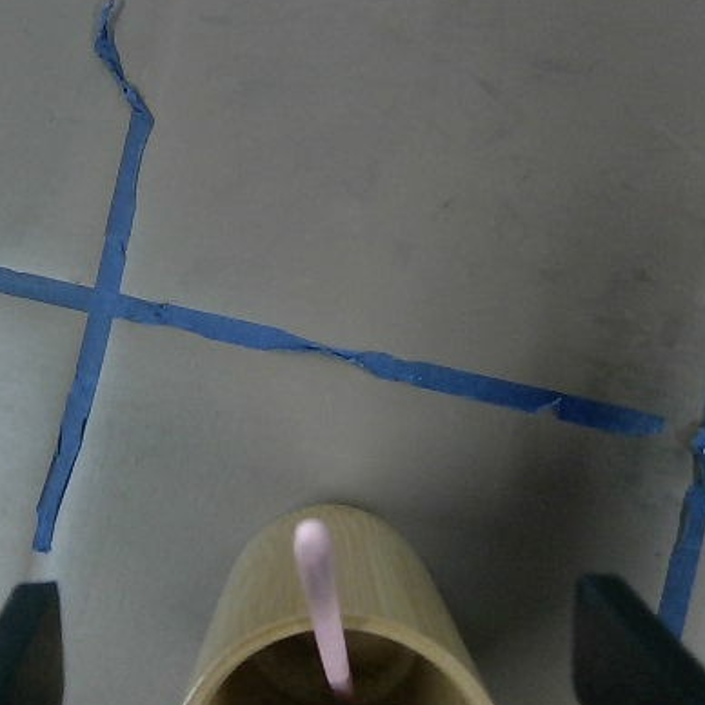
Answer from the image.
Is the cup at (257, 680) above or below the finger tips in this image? Below
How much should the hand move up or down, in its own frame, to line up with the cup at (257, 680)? Down by 9.6 cm
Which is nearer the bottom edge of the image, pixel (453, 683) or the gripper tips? Pixel (453, 683)
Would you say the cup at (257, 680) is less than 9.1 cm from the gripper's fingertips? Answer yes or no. No
